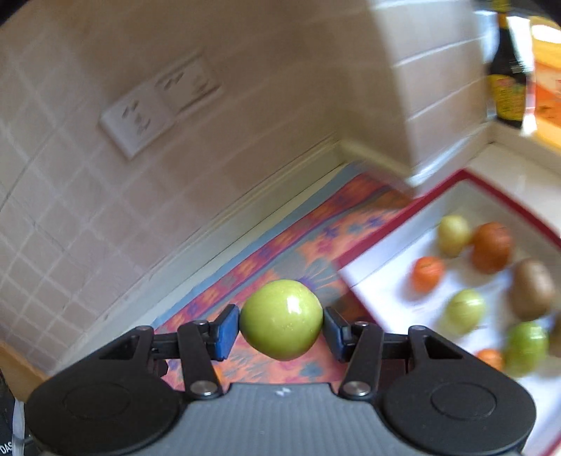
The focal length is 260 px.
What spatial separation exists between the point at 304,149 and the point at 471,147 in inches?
12.09

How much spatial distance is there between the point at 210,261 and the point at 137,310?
187 millimetres

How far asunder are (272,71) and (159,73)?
0.574 feet

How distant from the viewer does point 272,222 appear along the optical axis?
1.530 ft

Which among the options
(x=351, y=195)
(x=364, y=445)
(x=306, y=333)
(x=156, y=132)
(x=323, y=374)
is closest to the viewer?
(x=364, y=445)

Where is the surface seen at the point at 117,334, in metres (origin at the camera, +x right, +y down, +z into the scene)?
(-0.351, 0.183, 0.460)

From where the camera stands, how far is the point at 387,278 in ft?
0.994

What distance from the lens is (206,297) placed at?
41.8 cm

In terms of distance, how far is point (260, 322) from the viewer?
4.77 inches

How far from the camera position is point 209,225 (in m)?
0.454

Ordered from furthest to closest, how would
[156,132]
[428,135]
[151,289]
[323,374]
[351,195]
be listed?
[151,289], [351,195], [156,132], [428,135], [323,374]

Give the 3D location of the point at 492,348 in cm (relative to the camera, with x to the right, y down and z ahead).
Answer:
(22.2, 10.5, 19.3)

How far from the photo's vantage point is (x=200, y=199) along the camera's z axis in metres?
0.421

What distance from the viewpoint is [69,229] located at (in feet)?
1.078

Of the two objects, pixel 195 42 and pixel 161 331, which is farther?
pixel 161 331

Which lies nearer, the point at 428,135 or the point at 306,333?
the point at 306,333

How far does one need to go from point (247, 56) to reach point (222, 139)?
141mm

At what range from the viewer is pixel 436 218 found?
30.4 cm

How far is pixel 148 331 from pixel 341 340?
7.5 centimetres

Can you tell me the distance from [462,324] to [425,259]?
0.089 meters

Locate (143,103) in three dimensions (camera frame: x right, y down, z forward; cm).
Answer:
(-19.4, -20.4, 28.9)

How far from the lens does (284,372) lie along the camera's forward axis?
28.8 centimetres

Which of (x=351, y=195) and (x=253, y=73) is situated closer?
(x=253, y=73)
